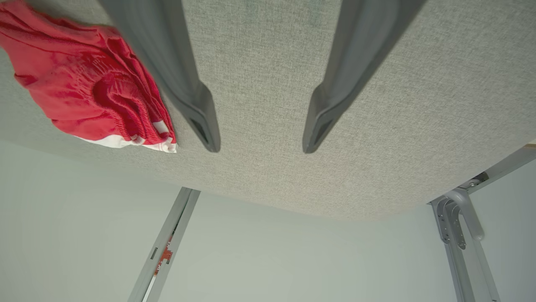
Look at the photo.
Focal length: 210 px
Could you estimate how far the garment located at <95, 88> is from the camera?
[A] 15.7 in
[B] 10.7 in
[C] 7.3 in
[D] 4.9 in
[C]
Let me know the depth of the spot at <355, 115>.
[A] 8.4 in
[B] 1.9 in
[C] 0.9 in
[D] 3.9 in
[A]
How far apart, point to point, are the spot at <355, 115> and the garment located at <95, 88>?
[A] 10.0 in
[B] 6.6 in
[A]
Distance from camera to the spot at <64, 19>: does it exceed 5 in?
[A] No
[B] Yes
[B]
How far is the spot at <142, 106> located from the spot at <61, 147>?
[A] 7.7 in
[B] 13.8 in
[B]
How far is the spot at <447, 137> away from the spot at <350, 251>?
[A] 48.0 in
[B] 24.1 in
[B]
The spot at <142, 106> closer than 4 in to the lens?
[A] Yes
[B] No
[B]
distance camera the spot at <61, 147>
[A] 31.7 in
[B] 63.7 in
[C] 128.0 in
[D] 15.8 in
[D]
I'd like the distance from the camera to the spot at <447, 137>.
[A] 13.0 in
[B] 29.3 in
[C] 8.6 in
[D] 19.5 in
[C]
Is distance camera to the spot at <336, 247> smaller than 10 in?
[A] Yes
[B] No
[B]
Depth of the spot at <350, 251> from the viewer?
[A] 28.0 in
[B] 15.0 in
[A]
